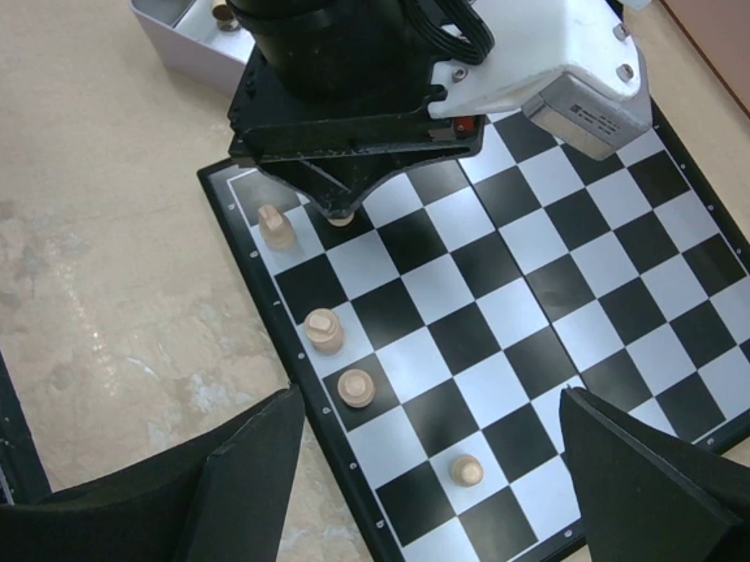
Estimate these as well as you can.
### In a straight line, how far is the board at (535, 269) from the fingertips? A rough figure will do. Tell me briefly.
Approximately 20 cm.

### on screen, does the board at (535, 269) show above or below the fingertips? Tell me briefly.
In the frame, the board at (535, 269) is above the fingertips.

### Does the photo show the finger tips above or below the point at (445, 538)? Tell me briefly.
The finger tips appear above the point at (445, 538) in the photo.

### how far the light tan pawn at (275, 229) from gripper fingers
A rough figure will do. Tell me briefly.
18 cm, roughly.

